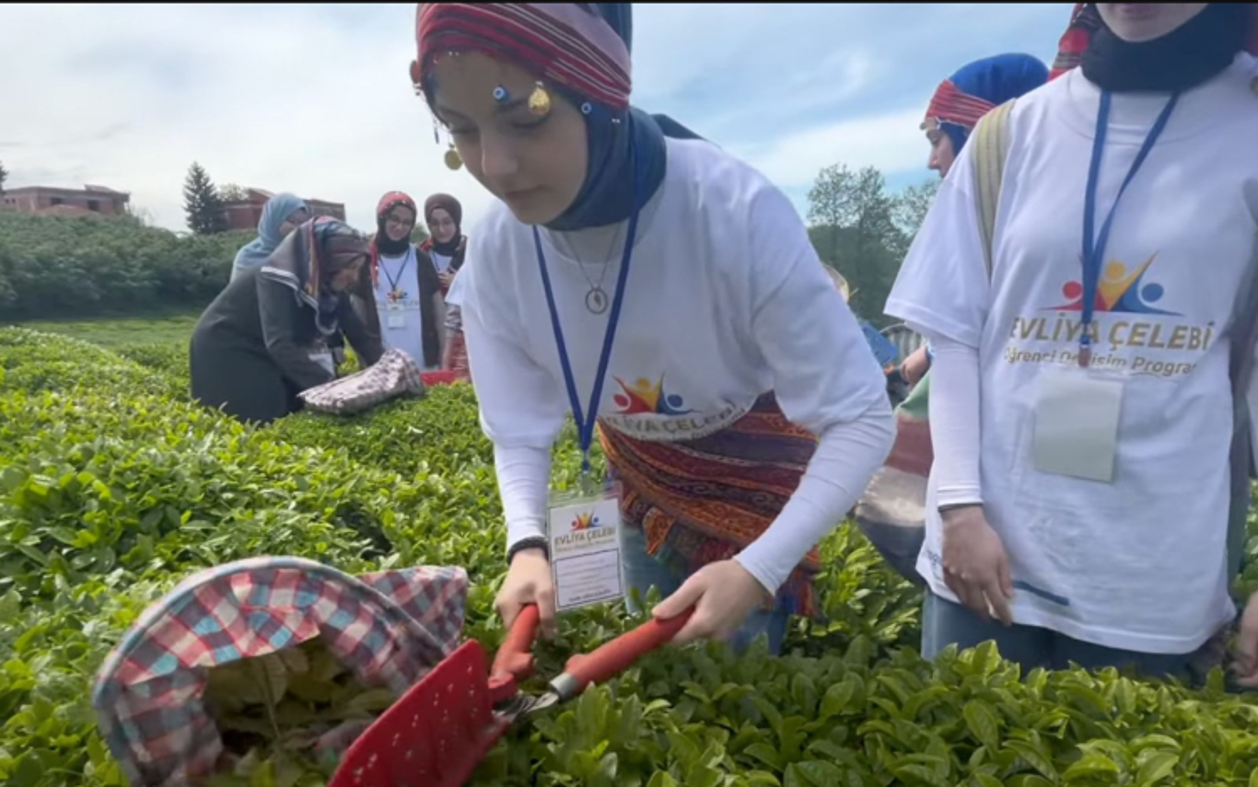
The Euclidean distance from the id badge near (586, 547) to the blue lanyard near (608, 338) measures 0.8 feet.
The Euclidean distance from the checkered fabric bag near (368, 386) to the silver necklace near (596, 287) measures 7.7 feet.
The Euclidean distance from the white t-shirt near (673, 334) to the surface at (951, 314) measures 1.1 feet.
The Euclidean distance from the surface at (547, 138) to the surface at (992, 227) measures 1.8 feet.
